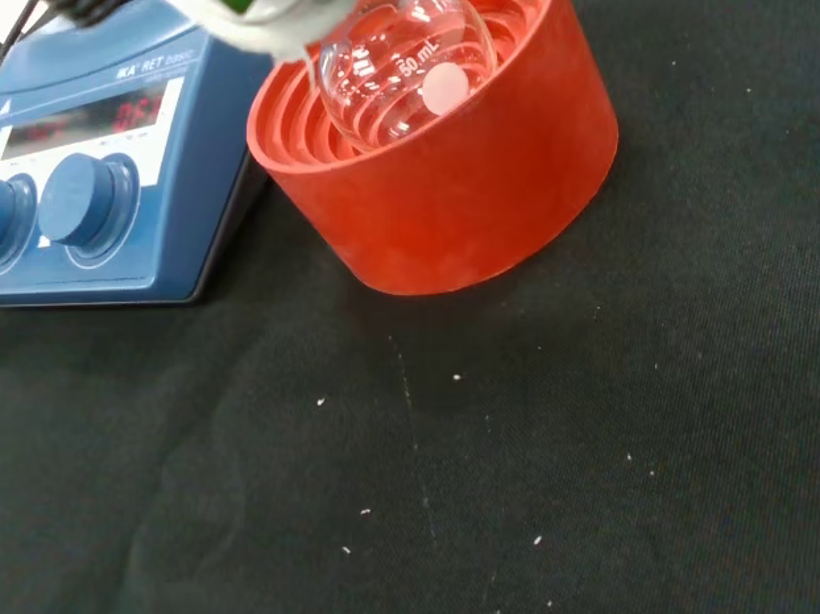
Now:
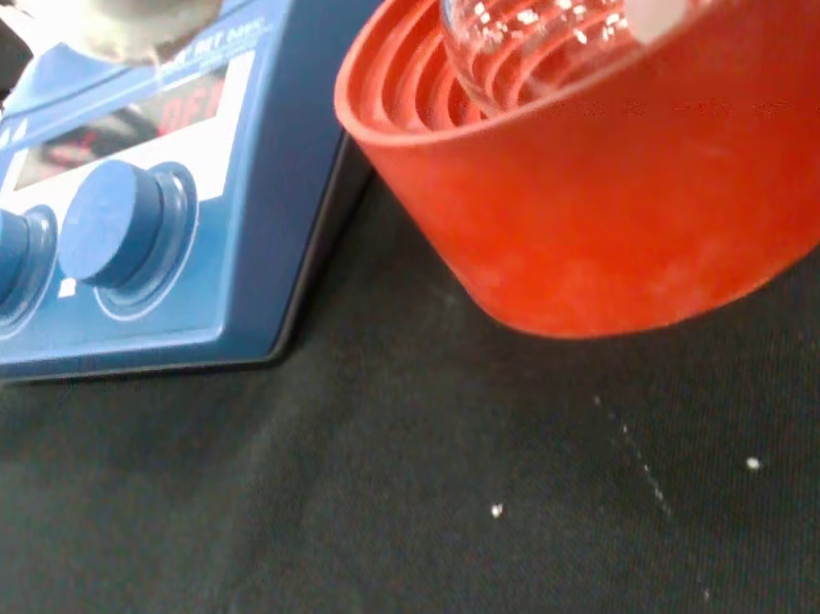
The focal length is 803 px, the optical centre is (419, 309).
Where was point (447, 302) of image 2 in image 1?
[314, 267]
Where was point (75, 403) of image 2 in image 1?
[49, 326]
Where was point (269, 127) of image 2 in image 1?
[193, 135]
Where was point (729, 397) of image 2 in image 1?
[455, 338]
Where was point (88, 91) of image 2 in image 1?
[60, 84]
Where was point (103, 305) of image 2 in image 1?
[71, 256]
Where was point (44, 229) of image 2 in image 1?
[26, 193]
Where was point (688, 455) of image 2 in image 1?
[427, 371]
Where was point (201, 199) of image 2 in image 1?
[142, 185]
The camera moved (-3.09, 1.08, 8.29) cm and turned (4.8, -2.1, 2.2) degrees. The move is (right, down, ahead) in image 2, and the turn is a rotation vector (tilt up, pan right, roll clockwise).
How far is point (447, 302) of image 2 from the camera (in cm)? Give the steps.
Same point in image 1: (314, 267)
Lens distortion: small
Without the rotation = (314, 267) rotated by (-4.8, 2.1, -2.2) degrees = (344, 338)
Disparity in x = 344 − 447 = -103 px
Pixels from centre = 344 − 419 = -75 px
Depth = (focal length × move right − pixels from centre × move ahead) / disparity = (803 × (-3.09) − (-75) × 8.29) / (-103) = (-2481.27 − (-621.75)) / (-103) = -1859.52 / (-103) = 18.1 cm
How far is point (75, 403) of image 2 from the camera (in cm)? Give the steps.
Same point in image 1: (49, 326)
Lens distortion: small
Without the rotation = (49, 326) rotated by (-4.8, 2.1, -2.2) degrees = (84, 406)
Disparity in x = 84 − 75 = 9 px, too small to triangulate
Depth ≈ 24.2 cm
